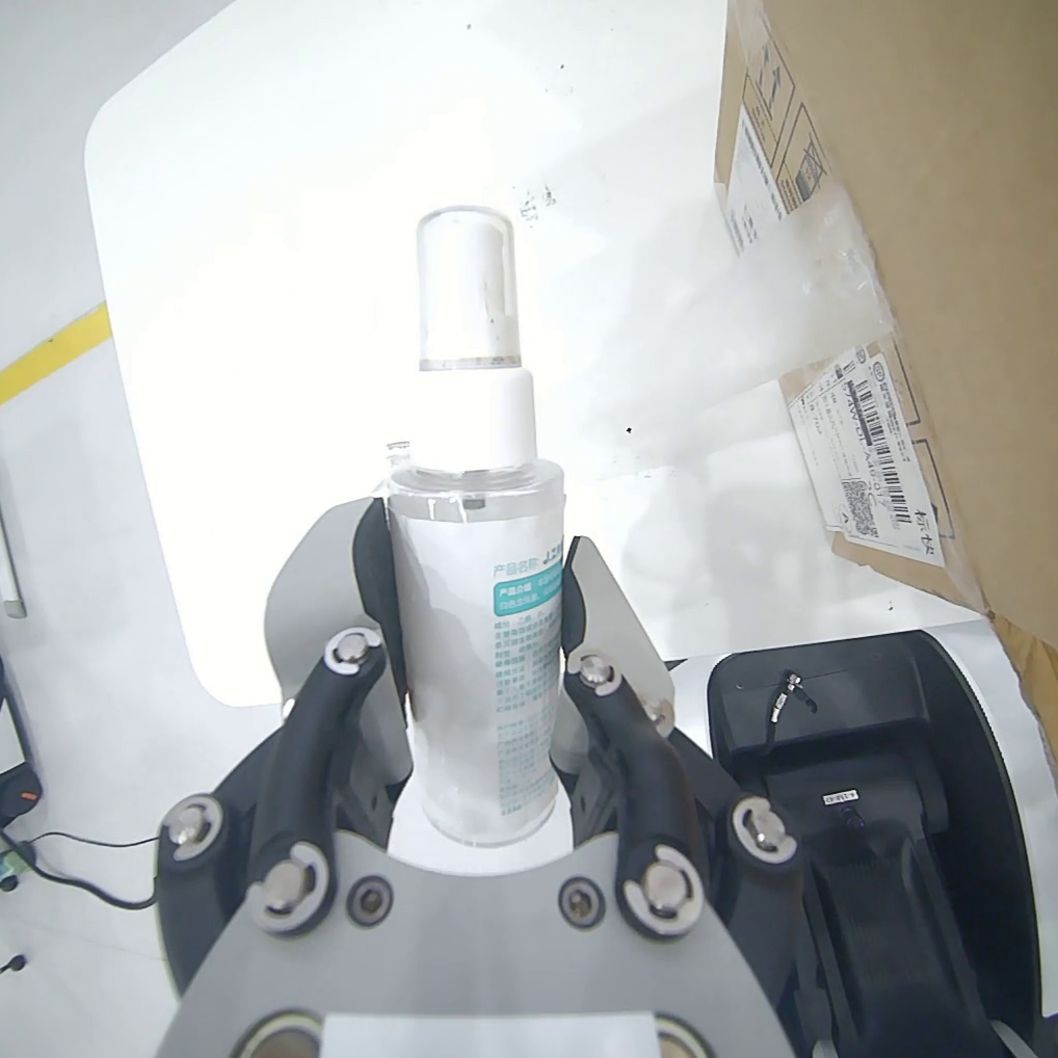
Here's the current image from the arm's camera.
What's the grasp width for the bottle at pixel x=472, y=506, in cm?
Roughly 4cm.
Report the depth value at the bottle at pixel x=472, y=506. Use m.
That's 0.10m.
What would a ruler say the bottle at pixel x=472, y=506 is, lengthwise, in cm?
Maybe 15cm.
